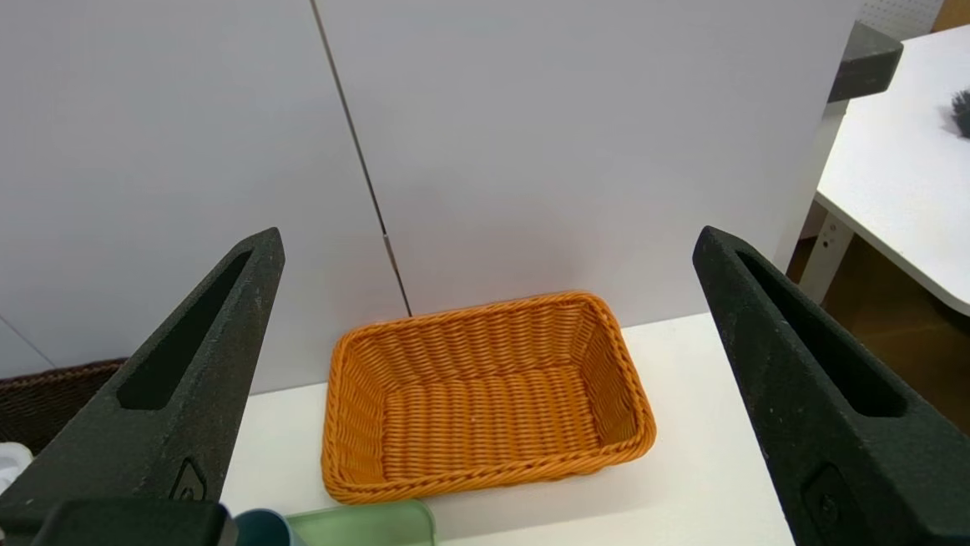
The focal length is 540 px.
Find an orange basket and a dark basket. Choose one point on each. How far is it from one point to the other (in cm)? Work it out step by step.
Orange basket: at (486, 395), depth ≈ 61.2 cm
Dark basket: at (18, 409), depth ≈ 61.9 cm
Difference in the image plane ≈ 53.9 cm
Depth difference = 61.9 − 61.2 = 0.7 cm
Total distance = √(difference in the image plane² + depth difference²) = √(53.9² + 0.7²) = 53.9 cm
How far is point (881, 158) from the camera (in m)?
0.833
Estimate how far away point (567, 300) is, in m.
0.587
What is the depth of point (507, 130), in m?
0.457
